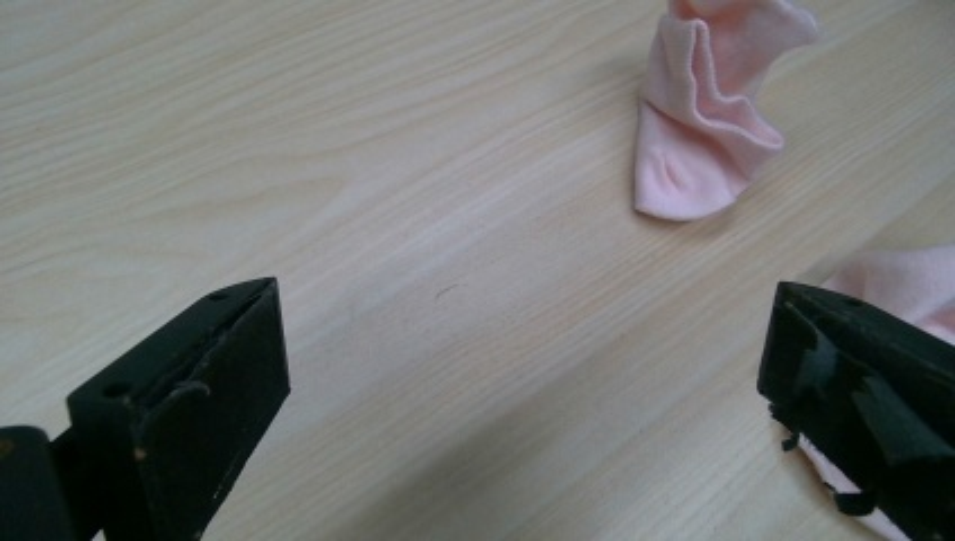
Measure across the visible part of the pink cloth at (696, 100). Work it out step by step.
Real size ≈ 4.7 cm
Opposite edges: (646, 85), (765, 122)
Apparent size = √((765 − 646)² + (122 − 85)²) = 125 px
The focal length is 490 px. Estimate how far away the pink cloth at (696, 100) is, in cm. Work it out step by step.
Distance from the camera = focal length × real size / apparent size = 490 × 4.7 / 125 = 18.4 cm
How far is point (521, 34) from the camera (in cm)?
23.1
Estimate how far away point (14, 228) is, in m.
0.163
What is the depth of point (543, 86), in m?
0.217
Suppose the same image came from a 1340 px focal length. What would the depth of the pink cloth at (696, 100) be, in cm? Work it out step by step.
Distance from the camera = focal length × real size / apparent size = 1340 × 4.7 / 125 = 50.4 cm
